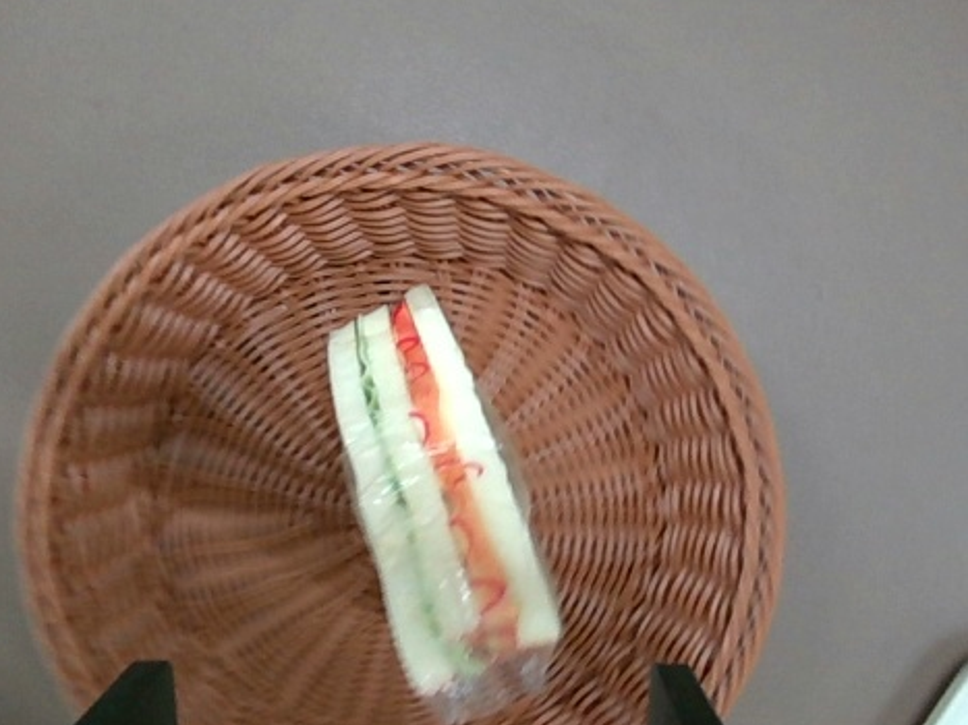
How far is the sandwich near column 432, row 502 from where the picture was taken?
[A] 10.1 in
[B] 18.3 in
A
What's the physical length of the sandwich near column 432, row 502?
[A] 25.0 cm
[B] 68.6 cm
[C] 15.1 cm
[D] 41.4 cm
C
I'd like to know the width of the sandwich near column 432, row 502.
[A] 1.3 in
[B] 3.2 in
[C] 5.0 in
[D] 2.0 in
D
